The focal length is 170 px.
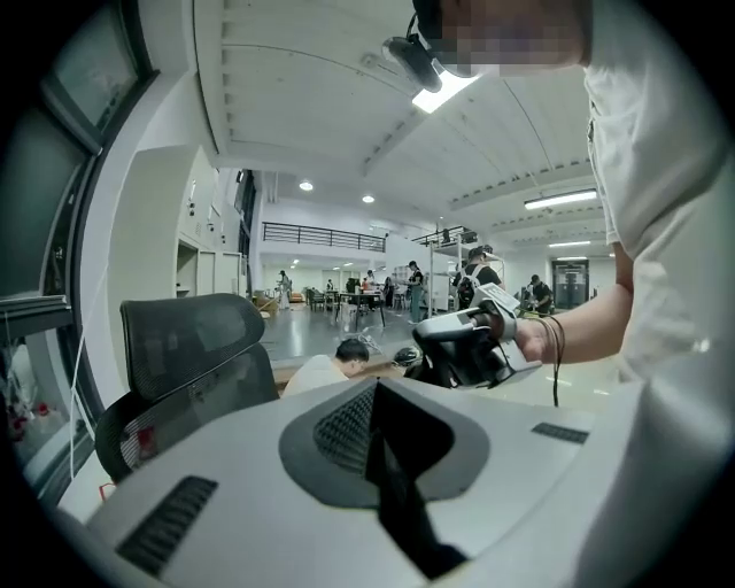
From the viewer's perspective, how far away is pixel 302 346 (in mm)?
2555

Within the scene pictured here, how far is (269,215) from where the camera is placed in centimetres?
478.1

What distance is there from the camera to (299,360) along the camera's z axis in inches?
84.26

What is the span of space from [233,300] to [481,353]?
1.774ft

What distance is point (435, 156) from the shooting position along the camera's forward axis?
6.005 feet

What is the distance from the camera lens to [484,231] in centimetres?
382.1

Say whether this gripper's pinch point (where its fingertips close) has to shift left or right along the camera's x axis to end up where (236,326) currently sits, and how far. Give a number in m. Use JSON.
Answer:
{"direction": "left", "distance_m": 0.339}

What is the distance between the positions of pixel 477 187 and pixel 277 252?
17.364 feet

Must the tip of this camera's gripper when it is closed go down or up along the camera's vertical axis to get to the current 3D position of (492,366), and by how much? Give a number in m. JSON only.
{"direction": "down", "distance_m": 0.048}

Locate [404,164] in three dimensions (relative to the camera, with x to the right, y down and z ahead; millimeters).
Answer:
(475, -1799, 2064)

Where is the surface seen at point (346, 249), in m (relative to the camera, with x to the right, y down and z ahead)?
(-0.744, -1.357, 5.192)

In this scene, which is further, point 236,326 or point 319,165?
point 319,165

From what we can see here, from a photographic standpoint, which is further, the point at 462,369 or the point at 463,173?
the point at 463,173

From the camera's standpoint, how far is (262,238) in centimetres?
475.5

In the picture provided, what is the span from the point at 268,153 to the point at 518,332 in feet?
8.586

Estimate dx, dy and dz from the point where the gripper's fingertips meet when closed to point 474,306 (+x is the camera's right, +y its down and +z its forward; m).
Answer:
(0.167, -0.033, 0.155)

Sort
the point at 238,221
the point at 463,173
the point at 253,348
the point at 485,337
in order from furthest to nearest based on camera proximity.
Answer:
1. the point at 463,173
2. the point at 238,221
3. the point at 253,348
4. the point at 485,337

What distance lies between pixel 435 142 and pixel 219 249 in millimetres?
2427

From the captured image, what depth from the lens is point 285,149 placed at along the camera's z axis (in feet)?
5.335

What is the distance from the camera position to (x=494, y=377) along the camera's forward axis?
200 millimetres

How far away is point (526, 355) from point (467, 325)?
0.359ft

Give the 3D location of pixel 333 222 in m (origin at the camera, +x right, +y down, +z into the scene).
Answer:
(-1.141, -2.222, 5.074)

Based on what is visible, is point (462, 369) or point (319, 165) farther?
point (319, 165)

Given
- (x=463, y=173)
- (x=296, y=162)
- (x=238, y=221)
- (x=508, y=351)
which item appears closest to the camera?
(x=508, y=351)

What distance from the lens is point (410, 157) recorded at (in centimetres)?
190.9

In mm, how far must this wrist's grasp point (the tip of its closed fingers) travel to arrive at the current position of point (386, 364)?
2356

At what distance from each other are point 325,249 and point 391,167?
3.428 m
